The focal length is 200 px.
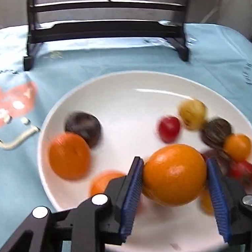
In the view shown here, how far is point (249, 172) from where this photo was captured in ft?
0.564

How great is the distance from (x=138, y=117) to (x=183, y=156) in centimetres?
17.1

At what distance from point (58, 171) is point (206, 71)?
339mm

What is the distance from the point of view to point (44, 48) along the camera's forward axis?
43.1 centimetres

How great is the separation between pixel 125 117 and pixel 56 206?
15.3cm

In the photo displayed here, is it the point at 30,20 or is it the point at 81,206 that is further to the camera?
the point at 30,20

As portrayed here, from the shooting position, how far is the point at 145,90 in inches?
11.78

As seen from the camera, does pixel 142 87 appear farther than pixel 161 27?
No

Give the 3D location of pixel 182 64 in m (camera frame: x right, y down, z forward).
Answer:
(0.117, -0.133, 0.412)

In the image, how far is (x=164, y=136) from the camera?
0.236 metres

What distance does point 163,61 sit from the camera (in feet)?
1.332

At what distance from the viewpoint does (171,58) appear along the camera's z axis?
1.389 ft

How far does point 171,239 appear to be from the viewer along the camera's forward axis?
0.160m

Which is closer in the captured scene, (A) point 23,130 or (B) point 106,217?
(B) point 106,217

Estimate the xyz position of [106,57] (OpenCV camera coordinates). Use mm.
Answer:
(-43, -137, 399)

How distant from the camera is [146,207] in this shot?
187 mm

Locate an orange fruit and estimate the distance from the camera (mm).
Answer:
(174,174), 102 mm

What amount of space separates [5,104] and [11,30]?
0.383m

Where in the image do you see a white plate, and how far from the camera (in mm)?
[140, 84], 299 mm
